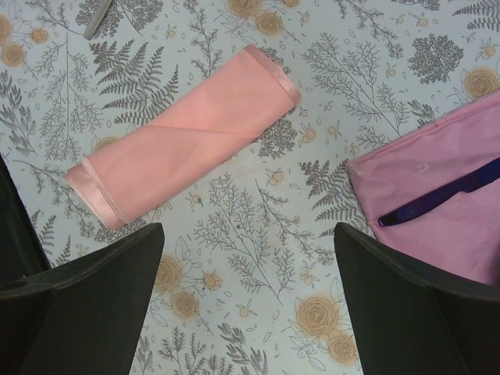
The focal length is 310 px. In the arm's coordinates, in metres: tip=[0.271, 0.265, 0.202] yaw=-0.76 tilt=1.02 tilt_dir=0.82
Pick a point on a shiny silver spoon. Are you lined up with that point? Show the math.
Shiny silver spoon: pixel (98, 17)
Going straight down, the gripper lands at: (254, 233)
Gap right in the image ~ -0.188 m
Gap up in the image ~ 0.257 m
Image right, in the arm's axes = (cos(yaw), sin(yaw)) = (cos(-0.76), sin(-0.76)) = (0.725, -0.689)
Image up, in the arm's axes = (-sin(yaw), cos(yaw)) = (0.689, 0.725)
Move = gap right * image right + gap up * image up = -0.188 * (0.725, -0.689) + 0.257 * (0.689, 0.725) = (0.041, 0.316) m
Target = tip + move = (0.271, 0.265) + (0.041, 0.316) = (0.312, 0.581) m
Distance to move = sqrt(0.041**2 + 0.316**2) = 0.319 m
Lined up (within 0.02 m)? 0.319 >= 0.02, so no
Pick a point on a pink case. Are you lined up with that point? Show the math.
Pink case: pixel (455, 237)
Going straight down, the gripper lands at: (254, 233)
Gap right in the image ~ 0.212 m
Gap up in the image ~ -0.005 m
Image right, in the arm's axes = (cos(yaw), sin(yaw)) = (cos(-0.76), sin(-0.76)) = (0.725, -0.689)
Image up, in the arm's axes = (-sin(yaw), cos(yaw)) = (0.689, 0.725)
Move = gap right * image right + gap up * image up = 0.212 * (0.725, -0.689) + (-0.005) * (0.689, 0.725) = (0.150, -0.150) m
Target = tip + move = (0.271, 0.265) + (0.150, -0.150) = (0.421, 0.115) m
Distance to move = sqrt(0.150**2 + (-0.150)**2) = 0.212 m
Lined up (within 0.02 m)? 0.212 >= 0.02, so no
